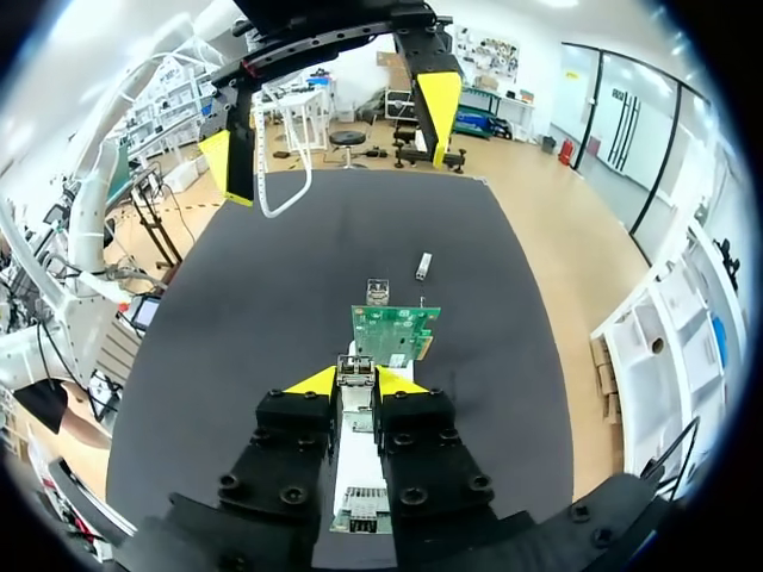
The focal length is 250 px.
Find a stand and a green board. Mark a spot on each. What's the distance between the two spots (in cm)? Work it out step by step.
Stand: pixel (357, 459), depth ≈ 22.2 cm
Green board: pixel (395, 331), depth ≈ 20.5 cm
Gap in the image plane ≈ 15.6 cm
Depth gap = 22.2 − 20.5 = 1.7 cm
Total distance = √(gap in the image plane² + depth gap²) = √(15.6² + 1.7²) = 15.7 cm
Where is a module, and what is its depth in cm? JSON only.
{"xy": [422, 266], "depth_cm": 39.4}
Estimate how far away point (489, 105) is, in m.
3.014
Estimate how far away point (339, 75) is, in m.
2.860
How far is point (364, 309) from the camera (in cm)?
18.3
